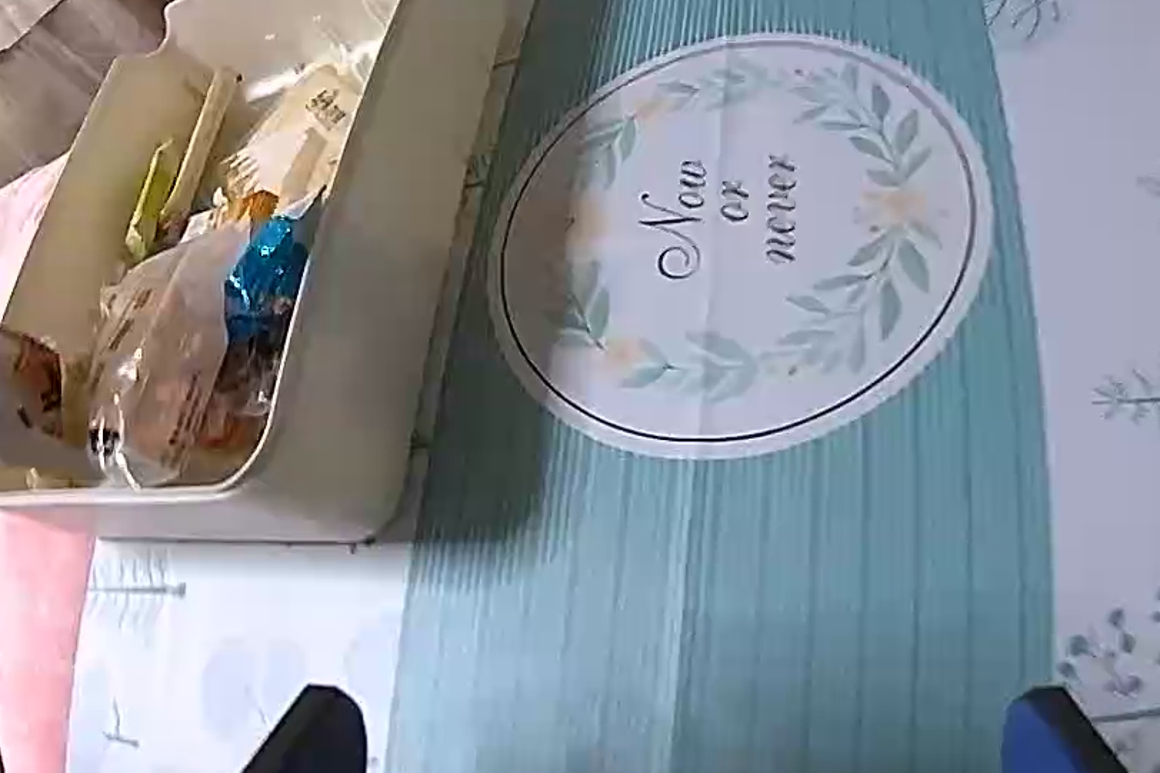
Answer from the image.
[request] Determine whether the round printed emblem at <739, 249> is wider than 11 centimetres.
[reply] Yes.
